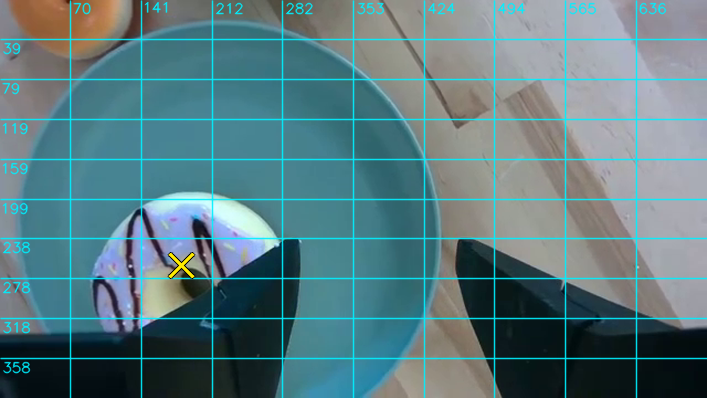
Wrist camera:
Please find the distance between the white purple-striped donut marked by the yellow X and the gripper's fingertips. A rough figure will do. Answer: about 90 mm
